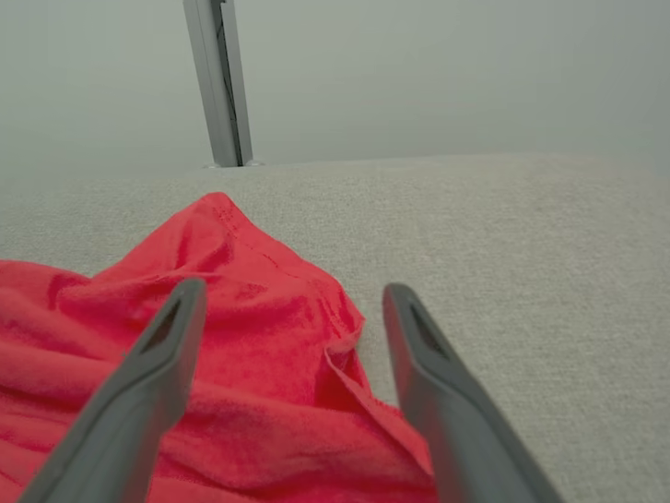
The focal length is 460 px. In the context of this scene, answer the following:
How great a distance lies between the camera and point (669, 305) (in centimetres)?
24.6

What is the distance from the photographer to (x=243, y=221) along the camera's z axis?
0.965 ft

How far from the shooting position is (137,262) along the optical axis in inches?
10.12

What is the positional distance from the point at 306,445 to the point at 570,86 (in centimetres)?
68.3

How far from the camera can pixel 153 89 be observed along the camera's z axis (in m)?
0.637

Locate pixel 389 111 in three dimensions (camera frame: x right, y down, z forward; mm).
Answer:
(78, -204, 672)

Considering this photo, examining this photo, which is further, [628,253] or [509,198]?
[509,198]

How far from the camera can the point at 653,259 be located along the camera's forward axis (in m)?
0.281

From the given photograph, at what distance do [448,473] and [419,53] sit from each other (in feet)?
2.104

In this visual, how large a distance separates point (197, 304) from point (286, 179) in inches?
11.89

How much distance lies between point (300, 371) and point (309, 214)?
14.8 centimetres

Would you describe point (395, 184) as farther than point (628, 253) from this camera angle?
Yes

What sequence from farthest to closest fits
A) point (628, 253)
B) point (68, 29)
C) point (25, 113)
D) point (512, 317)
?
1. point (25, 113)
2. point (68, 29)
3. point (628, 253)
4. point (512, 317)

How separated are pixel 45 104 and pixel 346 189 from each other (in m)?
0.549

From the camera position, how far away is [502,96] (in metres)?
0.665

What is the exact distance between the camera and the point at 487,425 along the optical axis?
2.81 inches

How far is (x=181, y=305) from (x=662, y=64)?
776 millimetres

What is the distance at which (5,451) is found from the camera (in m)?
0.155

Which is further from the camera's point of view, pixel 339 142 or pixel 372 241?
pixel 339 142

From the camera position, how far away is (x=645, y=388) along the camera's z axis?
0.202 meters

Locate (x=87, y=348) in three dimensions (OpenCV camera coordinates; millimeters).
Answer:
(-110, 43, 189)

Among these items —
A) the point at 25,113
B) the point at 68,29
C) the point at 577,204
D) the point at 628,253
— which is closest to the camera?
the point at 628,253

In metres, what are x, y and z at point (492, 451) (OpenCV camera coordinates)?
(0.024, 0.030, 0.068)
